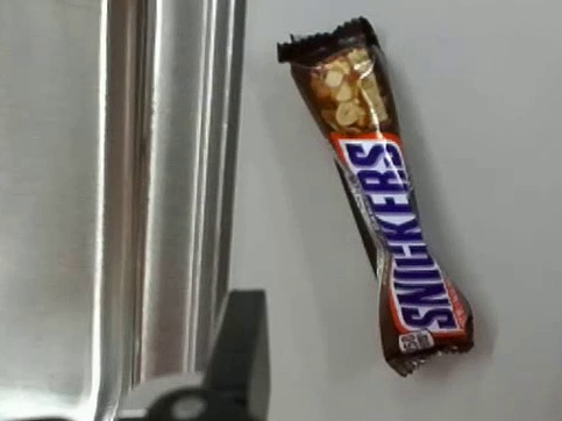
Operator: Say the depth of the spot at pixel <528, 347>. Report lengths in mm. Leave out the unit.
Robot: 334
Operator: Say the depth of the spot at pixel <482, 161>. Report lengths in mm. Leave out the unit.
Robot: 315
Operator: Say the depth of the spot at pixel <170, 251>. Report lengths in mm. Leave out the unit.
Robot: 327
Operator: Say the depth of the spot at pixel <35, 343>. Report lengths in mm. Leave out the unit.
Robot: 456
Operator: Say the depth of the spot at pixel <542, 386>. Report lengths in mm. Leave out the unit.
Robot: 338
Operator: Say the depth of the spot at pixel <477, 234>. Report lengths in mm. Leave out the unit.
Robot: 323
